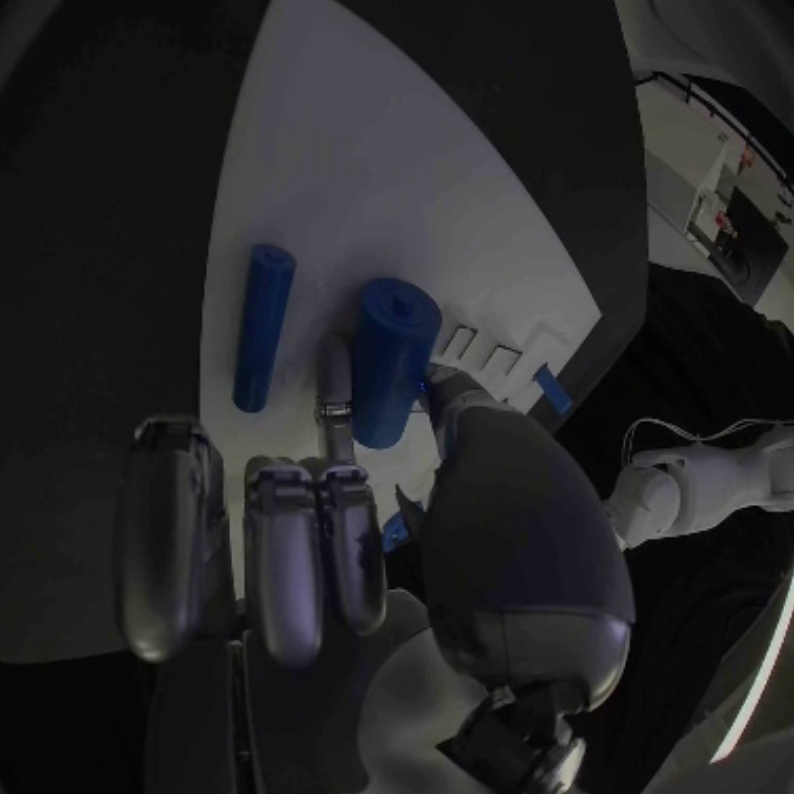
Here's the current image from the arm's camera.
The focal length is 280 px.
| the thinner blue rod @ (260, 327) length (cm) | 5.0 |
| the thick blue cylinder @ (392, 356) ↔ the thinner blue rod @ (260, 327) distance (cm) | 4.7 |
